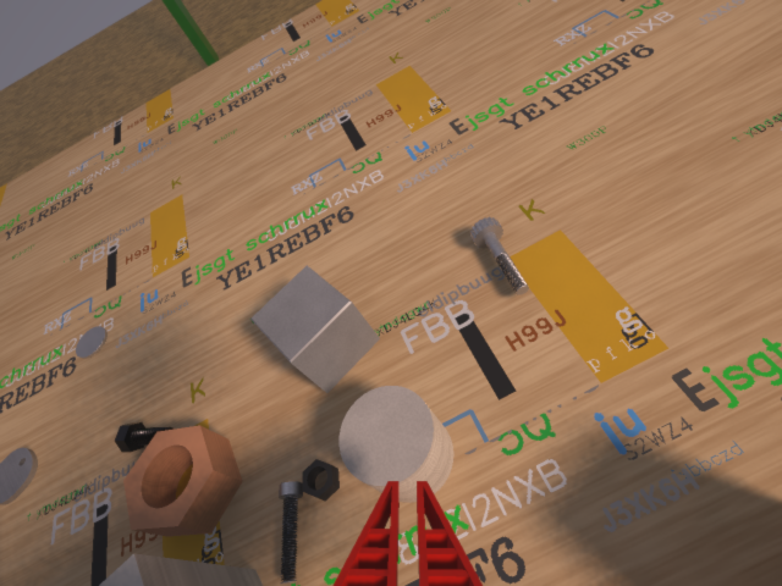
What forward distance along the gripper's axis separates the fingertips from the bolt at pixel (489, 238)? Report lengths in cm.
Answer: Estimated 11.3 centimetres.
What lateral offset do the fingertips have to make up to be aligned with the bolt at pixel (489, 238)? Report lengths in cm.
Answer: Estimate: 3.7 centimetres to the right.
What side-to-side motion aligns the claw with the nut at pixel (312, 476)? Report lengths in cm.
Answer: Roughly 3.8 centimetres to the left for the nut at pixel (312, 476).
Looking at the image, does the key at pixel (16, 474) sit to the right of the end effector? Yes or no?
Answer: no
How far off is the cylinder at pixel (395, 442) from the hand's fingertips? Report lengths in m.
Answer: It's 0.041 metres.
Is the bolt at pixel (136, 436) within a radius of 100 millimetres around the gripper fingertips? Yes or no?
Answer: no
